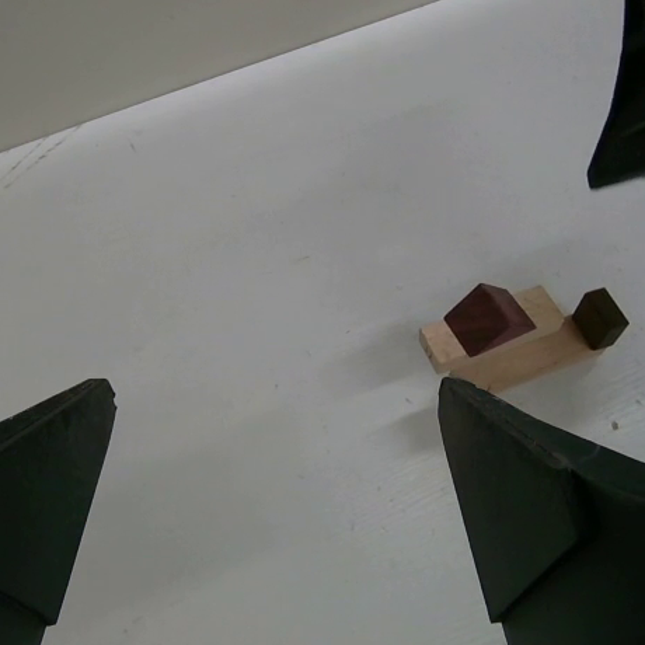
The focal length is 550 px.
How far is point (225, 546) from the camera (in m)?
0.343
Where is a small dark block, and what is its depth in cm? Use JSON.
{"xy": [599, 316], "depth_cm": 34.7}
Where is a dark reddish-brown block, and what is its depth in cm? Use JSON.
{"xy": [490, 318], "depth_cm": 28.8}
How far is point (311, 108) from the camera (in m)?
0.543
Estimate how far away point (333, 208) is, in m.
0.473
